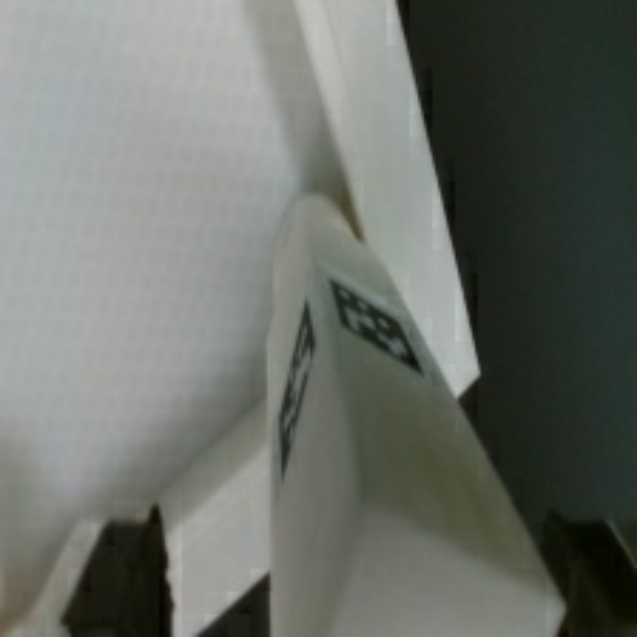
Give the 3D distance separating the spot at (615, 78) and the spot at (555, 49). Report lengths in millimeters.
30

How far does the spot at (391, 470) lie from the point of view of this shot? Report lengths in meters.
0.062

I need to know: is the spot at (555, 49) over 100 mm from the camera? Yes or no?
Yes.

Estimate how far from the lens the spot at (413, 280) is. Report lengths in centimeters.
16.5

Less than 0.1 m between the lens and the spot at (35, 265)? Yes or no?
No.

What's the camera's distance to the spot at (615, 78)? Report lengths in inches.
7.5

